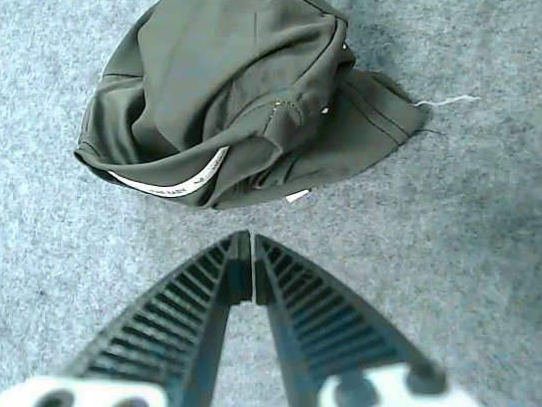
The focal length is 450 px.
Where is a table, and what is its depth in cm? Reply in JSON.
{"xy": [499, 227], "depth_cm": 21.2}
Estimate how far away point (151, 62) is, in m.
0.222
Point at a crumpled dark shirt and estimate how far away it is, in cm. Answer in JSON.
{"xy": [229, 75], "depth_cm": 19.4}
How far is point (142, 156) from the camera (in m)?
0.256
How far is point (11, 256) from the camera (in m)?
0.326
